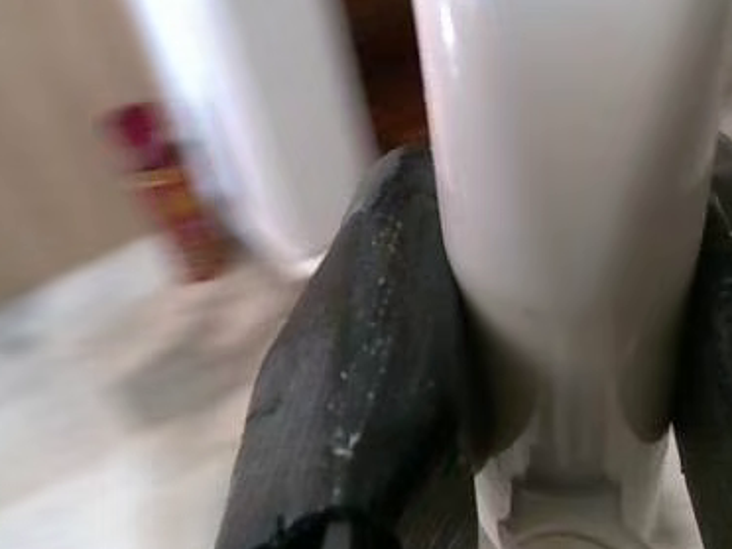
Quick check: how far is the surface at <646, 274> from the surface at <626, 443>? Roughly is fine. The distance is about 2cm.
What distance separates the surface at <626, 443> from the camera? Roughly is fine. It's about 7cm away.
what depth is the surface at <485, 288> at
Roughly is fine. That's 6cm.
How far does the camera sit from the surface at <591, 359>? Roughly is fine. Roughly 6cm.
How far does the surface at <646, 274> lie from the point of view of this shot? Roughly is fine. About 6cm from the camera.
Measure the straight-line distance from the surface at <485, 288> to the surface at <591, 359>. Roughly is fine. Just about 1cm.
